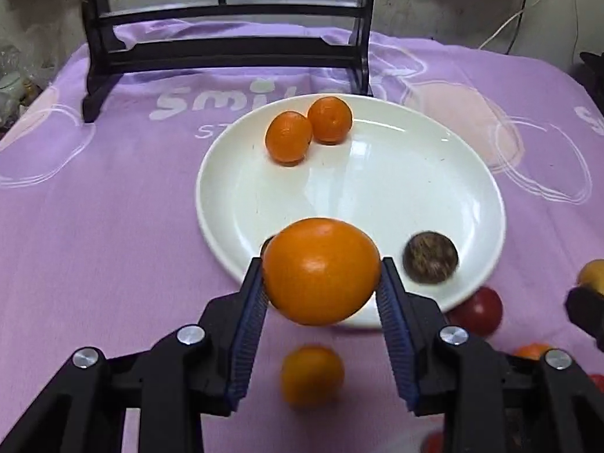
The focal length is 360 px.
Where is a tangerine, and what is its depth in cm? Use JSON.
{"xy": [321, 268], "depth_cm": 9.6}
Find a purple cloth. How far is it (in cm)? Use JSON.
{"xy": [72, 242], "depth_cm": 24.4}
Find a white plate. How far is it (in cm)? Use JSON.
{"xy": [401, 177], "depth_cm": 33.2}
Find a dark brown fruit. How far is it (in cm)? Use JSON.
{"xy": [430, 255], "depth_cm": 24.1}
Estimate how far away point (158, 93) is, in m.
0.410
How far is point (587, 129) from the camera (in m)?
0.419
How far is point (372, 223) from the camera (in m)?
0.291
